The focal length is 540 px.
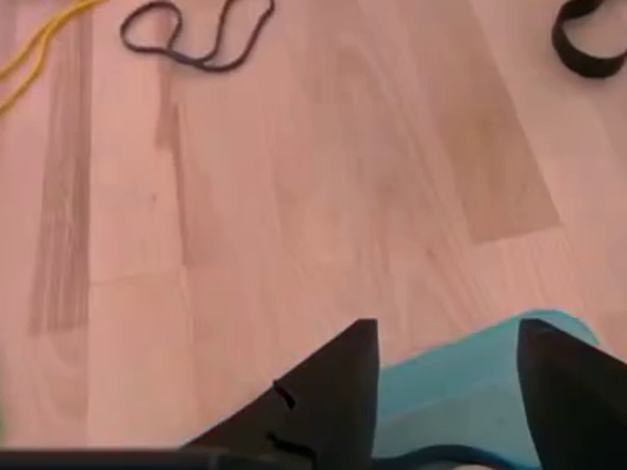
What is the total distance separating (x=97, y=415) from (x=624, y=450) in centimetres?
23.2

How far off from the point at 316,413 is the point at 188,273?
21.5 centimetres

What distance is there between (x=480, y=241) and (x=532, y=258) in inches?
1.06

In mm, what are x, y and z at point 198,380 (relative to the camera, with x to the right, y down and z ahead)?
(-50, 64, 248)

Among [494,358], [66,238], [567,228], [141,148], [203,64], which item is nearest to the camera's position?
[494,358]

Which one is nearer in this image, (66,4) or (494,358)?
(494,358)

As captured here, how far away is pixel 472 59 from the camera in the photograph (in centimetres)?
31.8

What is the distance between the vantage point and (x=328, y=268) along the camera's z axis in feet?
0.875

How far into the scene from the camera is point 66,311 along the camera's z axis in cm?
27.1

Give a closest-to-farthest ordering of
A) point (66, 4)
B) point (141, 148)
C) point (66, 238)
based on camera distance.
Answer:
point (66, 238) → point (141, 148) → point (66, 4)

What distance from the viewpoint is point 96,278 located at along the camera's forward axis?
0.277 m

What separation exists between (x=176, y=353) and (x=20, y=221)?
111 millimetres

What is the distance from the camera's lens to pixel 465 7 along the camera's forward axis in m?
0.338

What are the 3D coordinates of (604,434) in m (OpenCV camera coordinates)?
(0.038, 0.026, 0.066)

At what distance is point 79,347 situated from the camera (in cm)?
26.2

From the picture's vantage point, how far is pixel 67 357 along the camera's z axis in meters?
0.260

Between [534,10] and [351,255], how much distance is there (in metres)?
0.205

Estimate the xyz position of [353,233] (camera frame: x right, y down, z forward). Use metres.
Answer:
(0.021, -0.001, 0.274)

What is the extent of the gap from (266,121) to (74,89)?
0.373 ft

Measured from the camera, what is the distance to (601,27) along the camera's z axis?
0.321 metres

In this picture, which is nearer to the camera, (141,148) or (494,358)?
(494,358)

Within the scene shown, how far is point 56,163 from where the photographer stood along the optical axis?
0.311 metres

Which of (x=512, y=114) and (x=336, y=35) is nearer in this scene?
(x=512, y=114)
